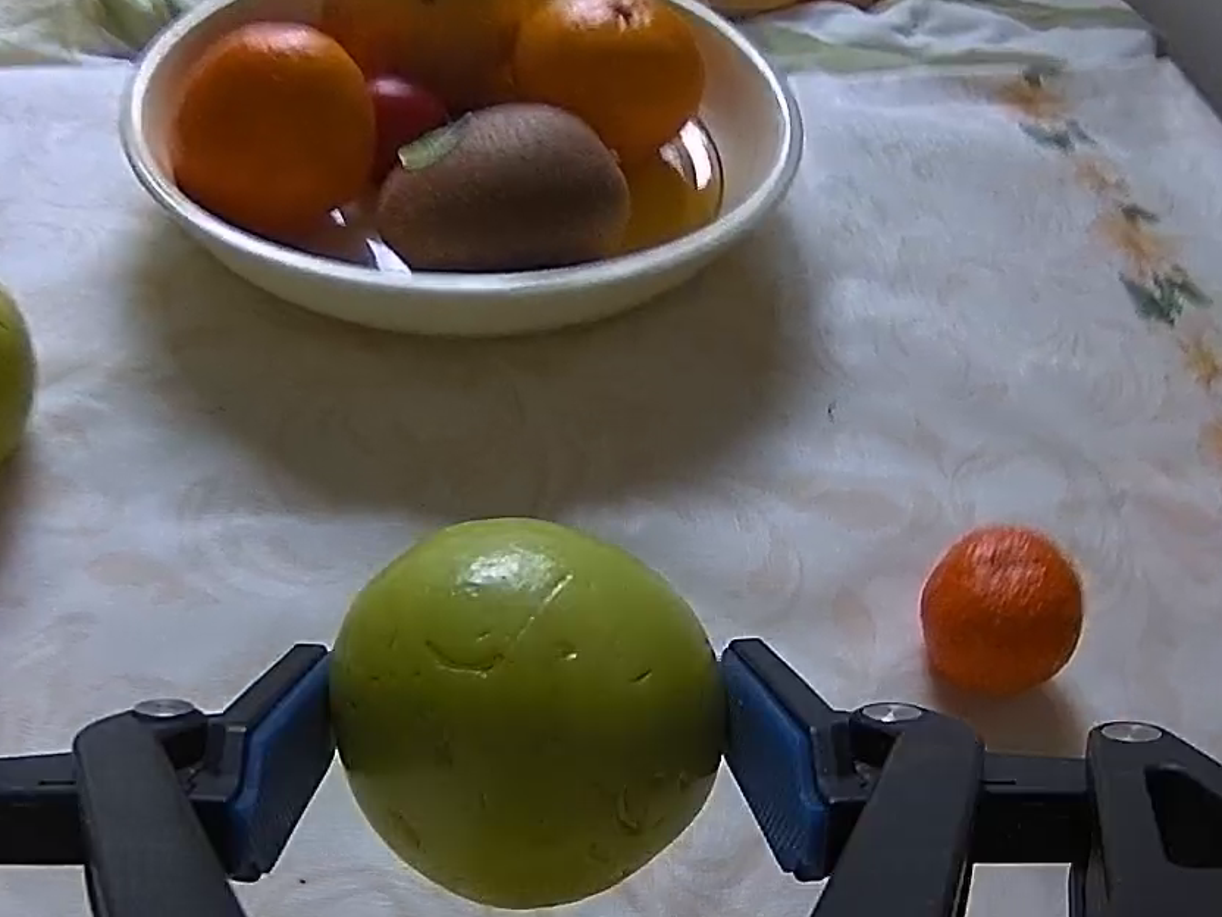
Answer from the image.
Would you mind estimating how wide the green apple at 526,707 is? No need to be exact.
5 centimetres
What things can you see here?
Gripper, green fruit, small orange citrus, bowl of fruit, tablecloth
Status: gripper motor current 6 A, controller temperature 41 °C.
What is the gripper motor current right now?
The gripper motor current is 6 A.
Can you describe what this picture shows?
A gripper with blue pads holds a round green fruit over a pale patterned tablecloth, with a small orange citrus fruit to the right and a bowl of fruit behind.
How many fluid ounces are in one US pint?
16 fluid ounces
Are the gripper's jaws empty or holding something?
The jaws are holding a round green fruit.
